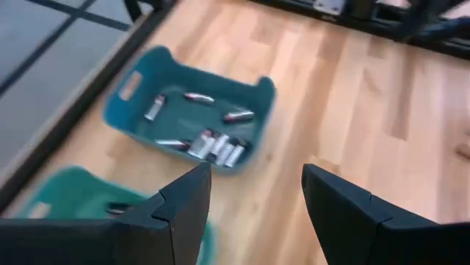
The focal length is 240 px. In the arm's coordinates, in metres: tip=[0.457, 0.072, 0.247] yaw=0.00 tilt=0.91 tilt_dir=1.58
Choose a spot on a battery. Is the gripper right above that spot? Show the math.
Battery: at (158, 101)
Spot straight below the gripper: (249, 245)
Gap right in the image ≈ -0.138 m
Gap up in the image ≈ 0.206 m
Image right, in the arm's axes = (cos(yaw), sin(yaw)) = (cos(0.00), sin(0.00)) = (1.000, 0.000)
Image up, in the arm's axes = (-sin(yaw), cos(yaw)) = (0.000, 1.000)
Move = gap right × image right + gap up × image up = -0.138 × (1.000, 0.000) + 0.206 × (0.000, 1.000) = (-0.138, 0.206) m
New position = tip + move = (0.457, 0.072) + (-0.138, 0.206) = (0.319, 0.278) m
Length of the move = √((-0.138)² + 0.206²) = 0.248 m
Lined up (within 0.02 m)? 0.248 ≥ 0.02, so no
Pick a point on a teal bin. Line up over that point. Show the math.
Teal bin: at (167, 78)
Spot straight below the gripper: (249, 245)
Gap right in the image ≈ -0.127 m
Gap up in the image ≈ 0.241 m
Image right, in the arm's axes = (cos(yaw), sin(yaw)) = (cos(0.00), sin(0.00)) = (1.000, 0.000)
Image up, in the arm's axes = (-sin(yaw), cos(yaw)) = (0.000, 1.000)
Move = gap right × image right + gap up × image up = -0.127 × (1.000, 0.000) + 0.241 × (0.000, 1.000) = (-0.127, 0.241) m
New position = tip + move = (0.457, 0.072) + (-0.127, 0.241) = (0.330, 0.313) m
Length of the move = √((-0.127)² + 0.241²) = 0.272 m
Lined up before moving (within 0.02 m)? 0.272 ≥ 0.02, so no
